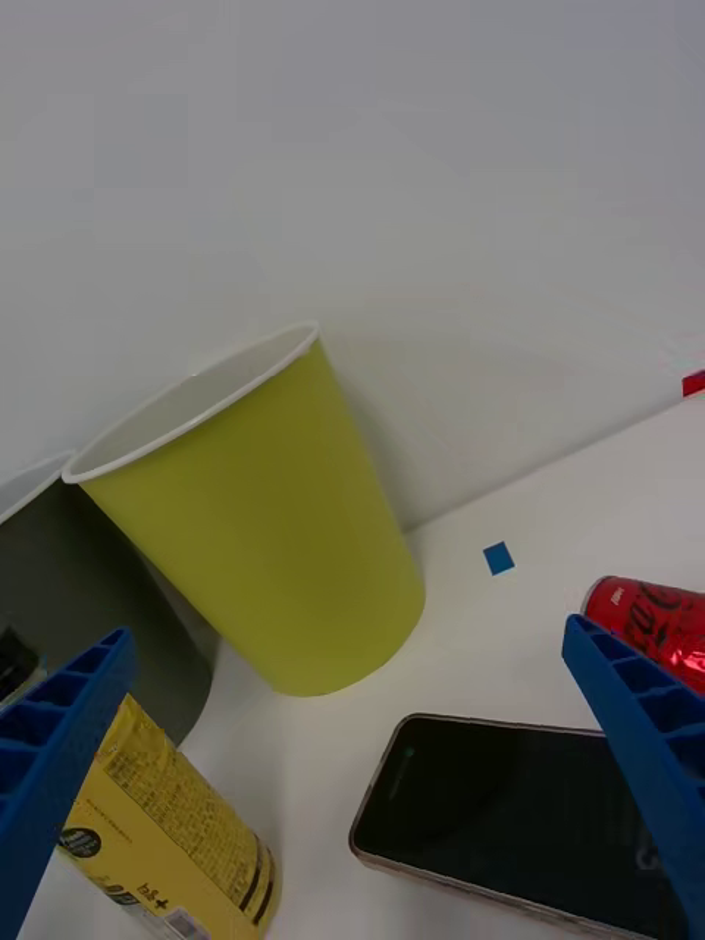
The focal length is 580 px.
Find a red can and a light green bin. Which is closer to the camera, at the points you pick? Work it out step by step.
Red can: pixel (658, 620), depth ≈ 28.4 cm
Light green bin: pixel (265, 514), depth ≈ 35.8 cm
Depths: 28.4 < 35.8
Closer to the camera: red can
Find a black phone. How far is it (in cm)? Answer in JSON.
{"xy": [514, 815], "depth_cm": 24.7}
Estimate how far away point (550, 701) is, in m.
0.333
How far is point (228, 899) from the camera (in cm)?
28.0
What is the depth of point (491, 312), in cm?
49.0
